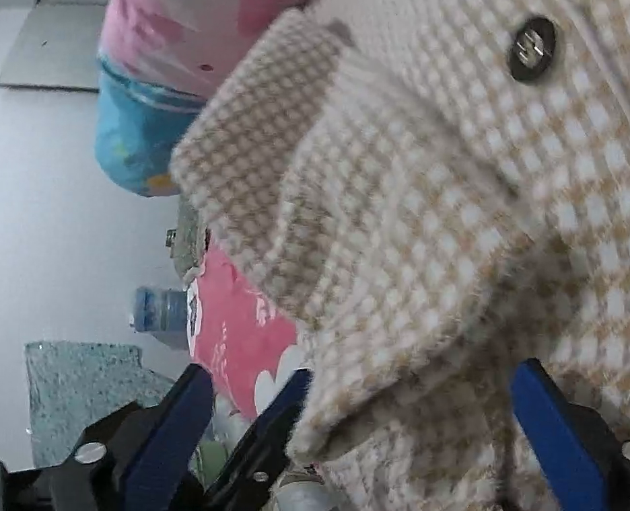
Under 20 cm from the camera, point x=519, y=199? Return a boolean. True
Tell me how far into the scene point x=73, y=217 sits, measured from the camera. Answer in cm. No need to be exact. 206 cm, roughly.
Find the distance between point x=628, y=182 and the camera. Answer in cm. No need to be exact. Estimated at 7 cm.
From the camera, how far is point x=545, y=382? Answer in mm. It's roughly 85 mm from the lens.
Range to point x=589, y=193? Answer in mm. It's roughly 83 mm from the lens.
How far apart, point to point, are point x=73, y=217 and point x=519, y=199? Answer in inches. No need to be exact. It comes to 96 in.
